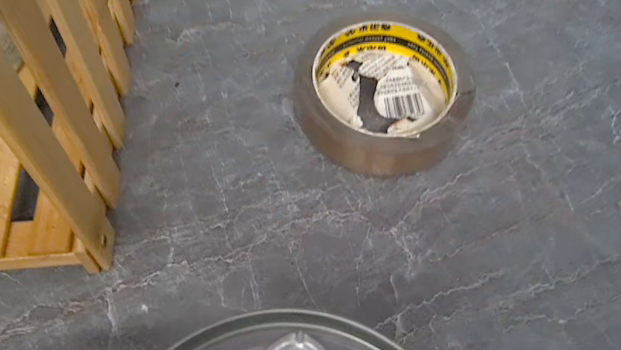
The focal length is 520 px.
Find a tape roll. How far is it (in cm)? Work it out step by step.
Pixel: (380, 74)
Endpoints: (300, 54), (459, 129)
Span in pixels = √((459 - 300)² + (129 - 54)²) = 176 px
Real span ≈ 9.8 cm
Distance from the camera = focal length · real span / span in pixels = 520 · 9.8 / 176 = 29.0 cm
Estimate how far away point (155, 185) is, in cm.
28.2
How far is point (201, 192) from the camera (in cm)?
27.9
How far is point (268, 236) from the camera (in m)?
0.266
